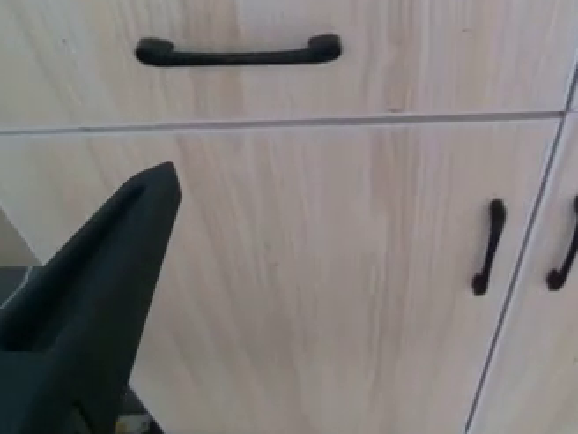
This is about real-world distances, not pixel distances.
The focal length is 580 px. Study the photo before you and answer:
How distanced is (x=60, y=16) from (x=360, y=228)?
306 mm

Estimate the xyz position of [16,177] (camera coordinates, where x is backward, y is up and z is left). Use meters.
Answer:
(-0.505, 0.033, 0.220)

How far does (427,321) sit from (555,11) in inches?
17.24

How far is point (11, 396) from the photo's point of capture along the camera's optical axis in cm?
7.3

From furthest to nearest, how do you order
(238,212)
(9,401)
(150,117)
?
(238,212) > (150,117) > (9,401)

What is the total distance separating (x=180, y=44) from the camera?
0.391 m

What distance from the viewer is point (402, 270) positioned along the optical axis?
0.614m

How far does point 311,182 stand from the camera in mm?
502

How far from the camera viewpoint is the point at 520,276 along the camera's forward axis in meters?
0.619

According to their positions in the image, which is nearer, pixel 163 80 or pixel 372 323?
pixel 163 80

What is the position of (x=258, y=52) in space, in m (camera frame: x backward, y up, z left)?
(-0.392, 0.110, 0.020)

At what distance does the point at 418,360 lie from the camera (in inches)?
31.10

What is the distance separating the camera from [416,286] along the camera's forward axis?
64.2 centimetres

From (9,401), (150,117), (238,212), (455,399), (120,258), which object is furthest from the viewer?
(455,399)

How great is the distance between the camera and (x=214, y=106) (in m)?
0.434

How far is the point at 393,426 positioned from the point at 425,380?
162 mm

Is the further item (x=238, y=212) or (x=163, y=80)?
(x=238, y=212)

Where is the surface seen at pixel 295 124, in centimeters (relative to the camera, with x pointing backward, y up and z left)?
(-44.5, 7.0, -0.5)

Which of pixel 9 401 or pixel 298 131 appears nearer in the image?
pixel 9 401

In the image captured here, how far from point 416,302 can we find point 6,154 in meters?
0.439

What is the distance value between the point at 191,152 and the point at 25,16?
0.482ft

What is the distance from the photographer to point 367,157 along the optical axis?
475mm
